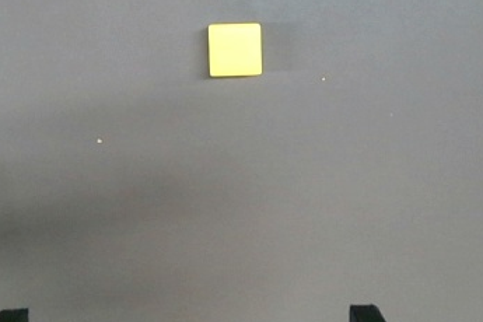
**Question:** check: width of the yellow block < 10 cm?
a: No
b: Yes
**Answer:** b

